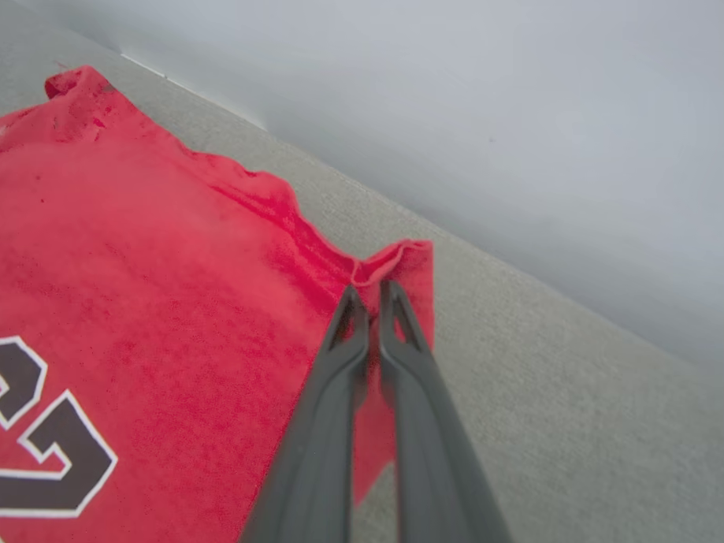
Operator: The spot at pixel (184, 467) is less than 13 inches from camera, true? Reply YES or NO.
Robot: YES
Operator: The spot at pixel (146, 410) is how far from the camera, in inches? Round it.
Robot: ~7 inches
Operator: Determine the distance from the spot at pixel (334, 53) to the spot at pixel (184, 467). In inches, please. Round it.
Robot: ~12 inches
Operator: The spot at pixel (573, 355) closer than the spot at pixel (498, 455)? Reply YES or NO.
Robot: NO
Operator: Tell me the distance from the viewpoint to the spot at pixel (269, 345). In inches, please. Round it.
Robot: ~8 inches
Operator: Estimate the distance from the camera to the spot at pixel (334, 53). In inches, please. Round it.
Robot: ~13 inches
